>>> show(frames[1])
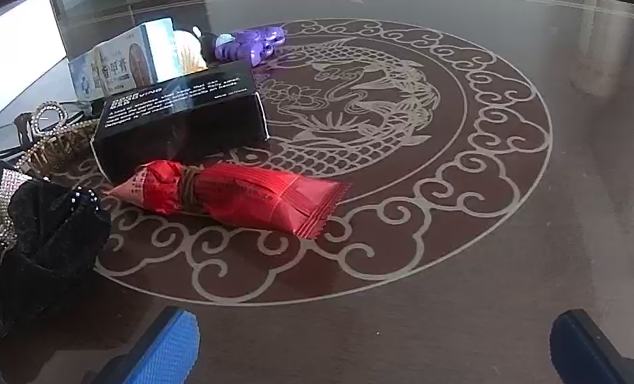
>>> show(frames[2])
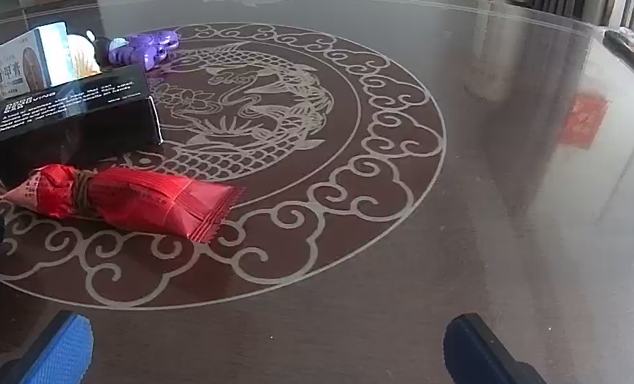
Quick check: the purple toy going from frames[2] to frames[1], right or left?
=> Right.
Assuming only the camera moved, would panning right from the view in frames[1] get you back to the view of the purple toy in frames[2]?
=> Yes.
